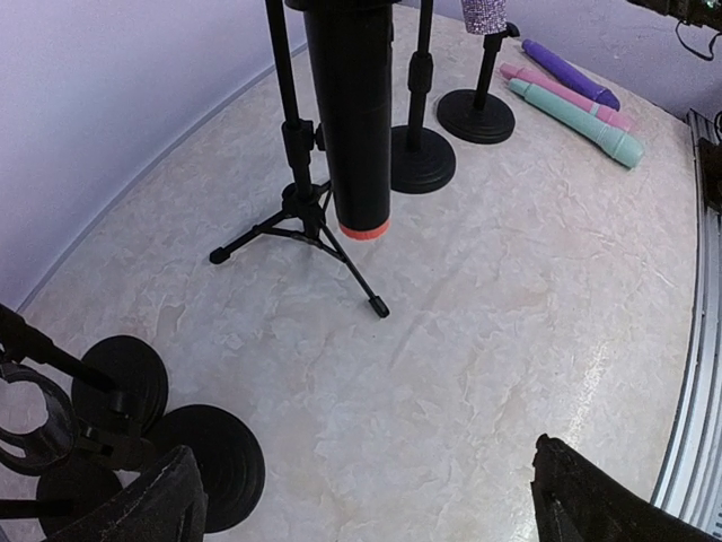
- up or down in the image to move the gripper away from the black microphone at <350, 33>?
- down
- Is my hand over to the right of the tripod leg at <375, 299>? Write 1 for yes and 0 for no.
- 0
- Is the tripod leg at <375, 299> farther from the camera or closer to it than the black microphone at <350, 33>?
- farther
